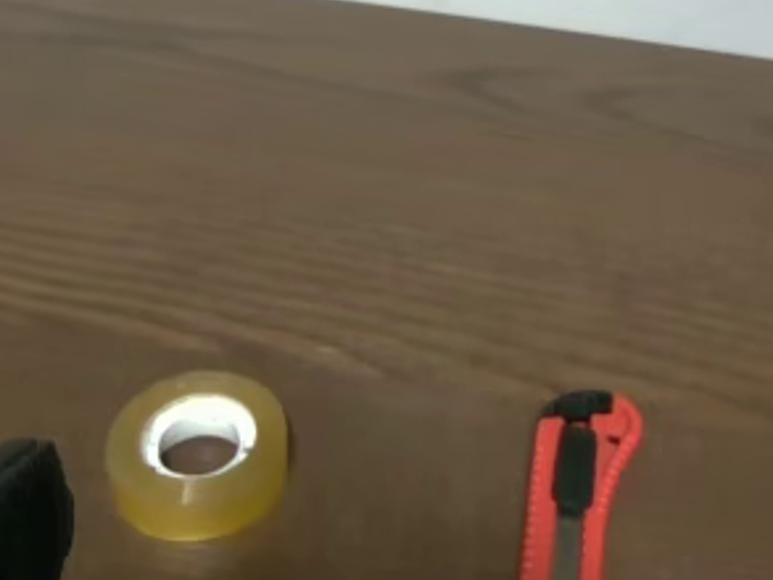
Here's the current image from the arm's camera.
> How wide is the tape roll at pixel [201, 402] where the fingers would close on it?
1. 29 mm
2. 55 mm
2
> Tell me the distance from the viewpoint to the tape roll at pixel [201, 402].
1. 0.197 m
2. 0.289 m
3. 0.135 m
2
